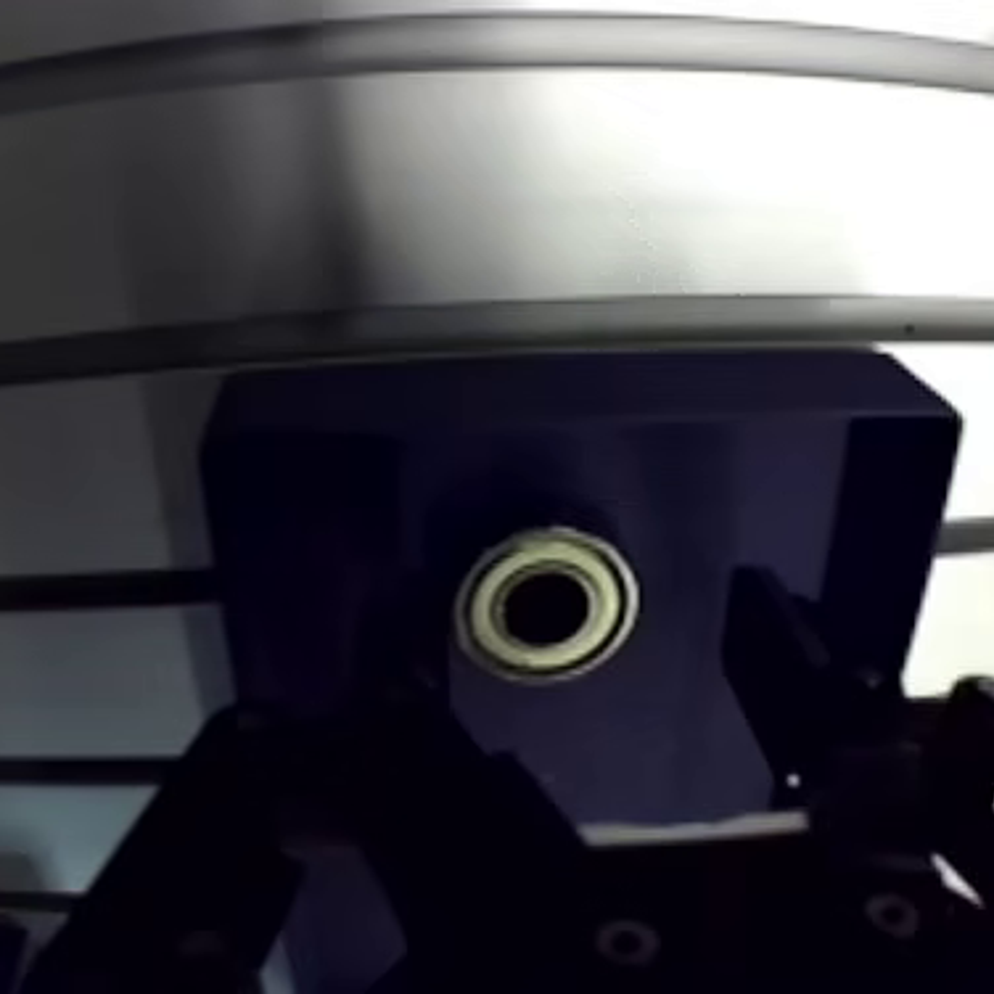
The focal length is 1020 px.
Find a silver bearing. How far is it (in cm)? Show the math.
Pixel: (551, 590)
Opposite edges: (456, 604), (638, 604)
Apparent span = 638 − 456 = 182 px
Real span ≈ 3.3 cm
Distance = focal length × real span / apparent span = 1020 × 3.3 / 182 = 18.5 cm
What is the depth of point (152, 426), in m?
0.182
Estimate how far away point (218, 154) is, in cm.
15.8
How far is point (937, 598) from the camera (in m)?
0.207
